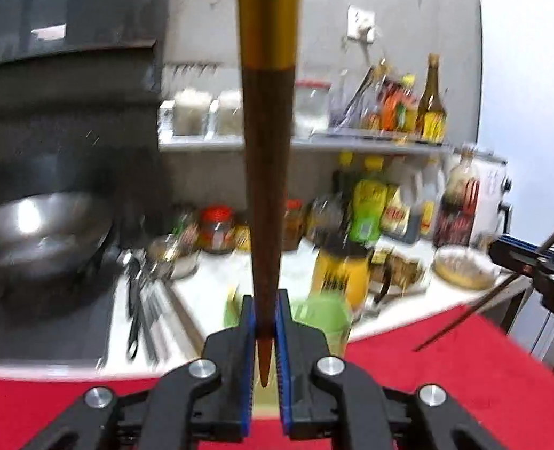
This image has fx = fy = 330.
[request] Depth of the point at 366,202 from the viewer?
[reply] Approx. 35.1 inches
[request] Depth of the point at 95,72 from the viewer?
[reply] Approx. 22.7 inches
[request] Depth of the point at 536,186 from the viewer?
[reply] Approx. 32.4 inches
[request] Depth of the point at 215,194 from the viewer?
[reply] Approx. 31.8 inches
